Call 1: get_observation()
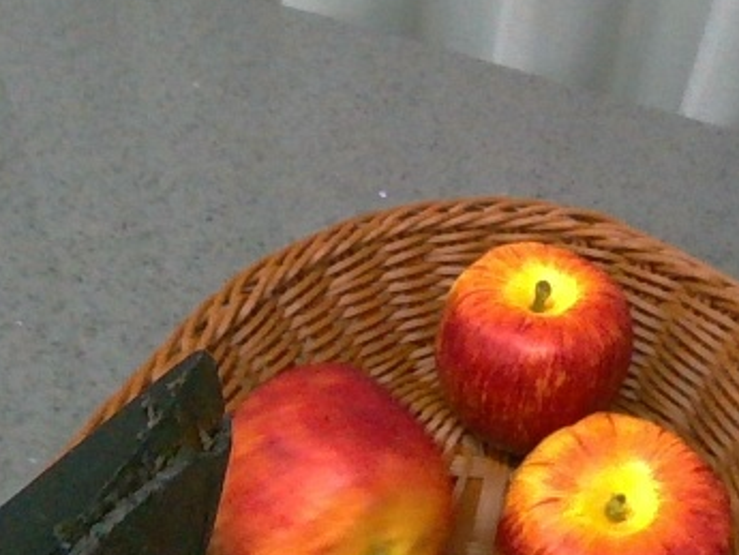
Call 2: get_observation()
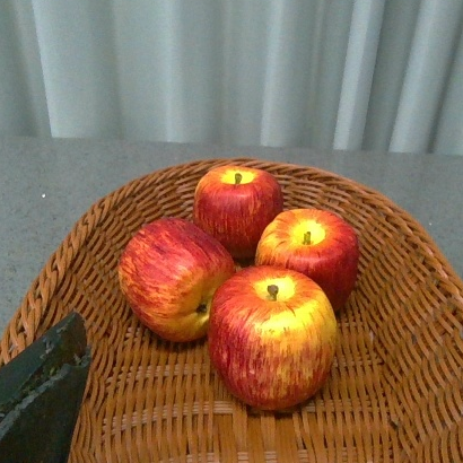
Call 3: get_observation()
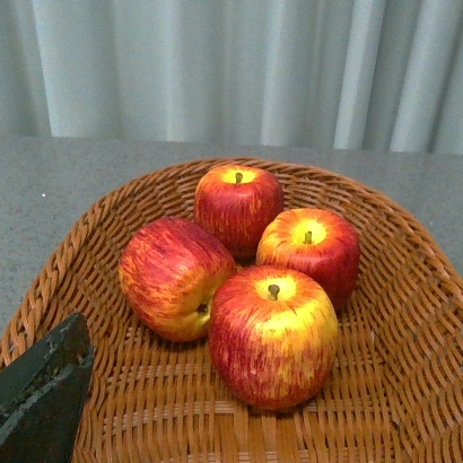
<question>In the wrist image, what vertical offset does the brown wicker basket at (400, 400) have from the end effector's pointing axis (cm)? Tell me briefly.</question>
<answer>14.1 cm down in the wrist view.</answer>
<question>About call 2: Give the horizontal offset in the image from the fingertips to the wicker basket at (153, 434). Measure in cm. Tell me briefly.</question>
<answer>Around 4.9 cm to the left.</answer>
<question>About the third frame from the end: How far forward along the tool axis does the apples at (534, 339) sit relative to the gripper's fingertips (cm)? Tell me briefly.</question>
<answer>14.3 cm more.</answer>
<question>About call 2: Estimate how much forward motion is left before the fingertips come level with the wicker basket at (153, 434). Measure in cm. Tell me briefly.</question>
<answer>Something like 7.2 cm.</answer>
